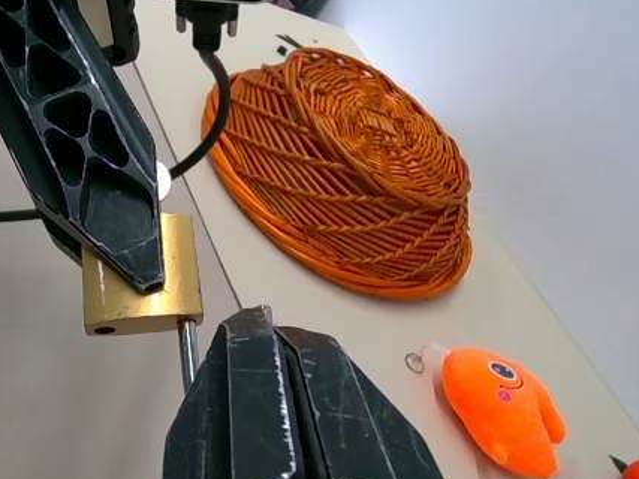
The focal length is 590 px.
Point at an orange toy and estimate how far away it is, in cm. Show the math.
Position in the image: (508, 412)
Endpoints: (449, 354), (556, 461)
Span in pixels = √((556 − 449)² + (461 − 354)²) = 151 px
Real span ≈ 10.1 cm
Distance = focal length × real span / span in pixels = 590 × 10.1 / 151 = 39.5 cm
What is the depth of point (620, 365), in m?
0.569
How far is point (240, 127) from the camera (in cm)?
47.7
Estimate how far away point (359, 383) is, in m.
0.075
